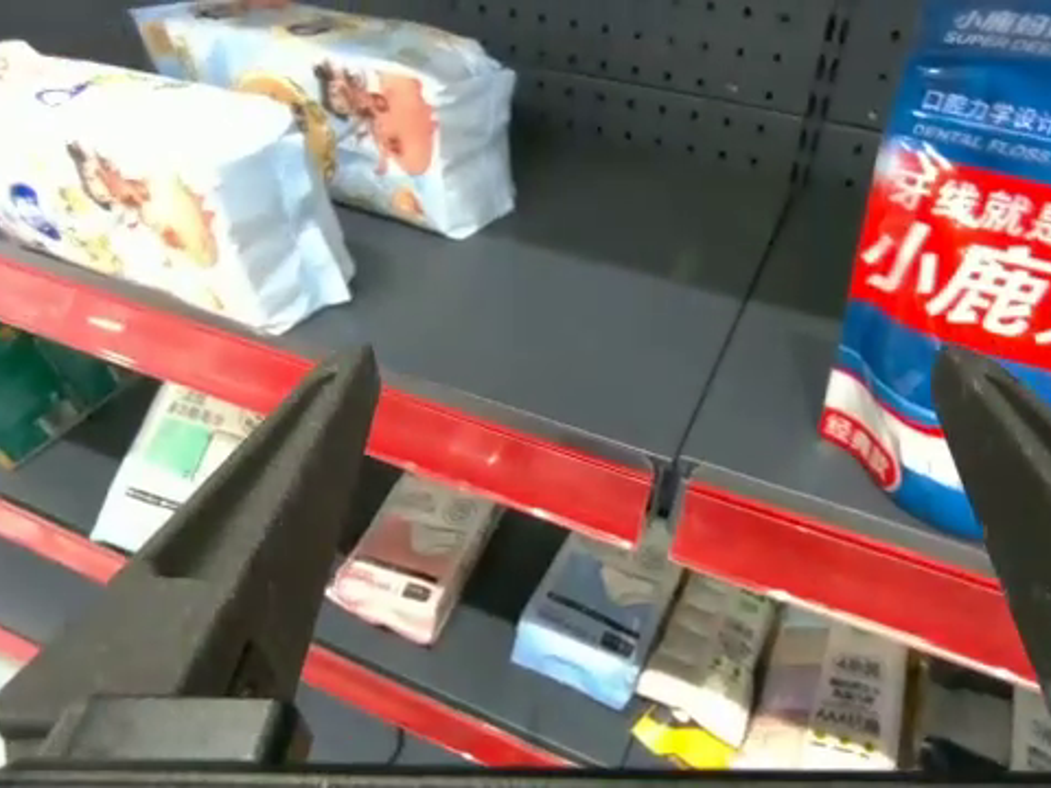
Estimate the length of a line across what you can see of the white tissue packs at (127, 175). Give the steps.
Real size ≈ 11.1 cm
Endpoints: (94, 269), (162, 77)
Apparent size = √((162 - 94)² + (269 - 77)²) = 204 px
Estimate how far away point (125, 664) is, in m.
0.07
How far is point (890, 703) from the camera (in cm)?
58.5
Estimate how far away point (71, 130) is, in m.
0.34
